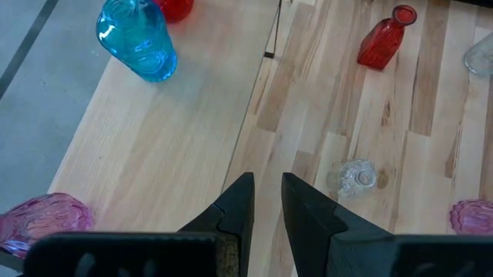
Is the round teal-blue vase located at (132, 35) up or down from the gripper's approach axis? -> Up
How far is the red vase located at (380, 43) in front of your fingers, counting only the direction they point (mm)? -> Approx. 363 mm
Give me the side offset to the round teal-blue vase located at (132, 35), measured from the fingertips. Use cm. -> Left by 12.0 cm
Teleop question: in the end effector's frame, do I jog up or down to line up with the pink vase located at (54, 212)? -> Down
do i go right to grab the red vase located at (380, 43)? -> Yes
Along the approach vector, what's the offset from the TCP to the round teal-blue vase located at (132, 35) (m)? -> Approx. 0.157 m
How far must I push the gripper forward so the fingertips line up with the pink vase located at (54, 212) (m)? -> Approx. 0.099 m
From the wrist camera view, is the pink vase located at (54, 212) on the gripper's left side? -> Yes
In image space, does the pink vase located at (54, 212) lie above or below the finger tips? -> Below
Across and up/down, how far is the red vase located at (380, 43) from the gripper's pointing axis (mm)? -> Right by 217 mm, up by 68 mm
